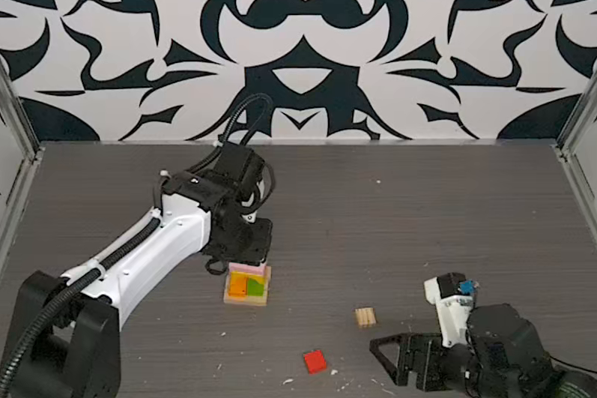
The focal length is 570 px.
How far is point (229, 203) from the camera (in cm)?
67.3
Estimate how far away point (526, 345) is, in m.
0.59
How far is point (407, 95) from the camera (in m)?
1.19
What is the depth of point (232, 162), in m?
0.74
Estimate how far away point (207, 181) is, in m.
0.68
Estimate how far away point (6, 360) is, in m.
0.51
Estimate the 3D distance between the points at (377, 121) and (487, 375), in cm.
70.5
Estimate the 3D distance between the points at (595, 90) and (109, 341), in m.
1.07
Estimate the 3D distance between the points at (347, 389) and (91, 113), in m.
0.77
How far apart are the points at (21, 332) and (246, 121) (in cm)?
80.8
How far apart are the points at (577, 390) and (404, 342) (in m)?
0.19
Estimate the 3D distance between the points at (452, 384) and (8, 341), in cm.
49.6
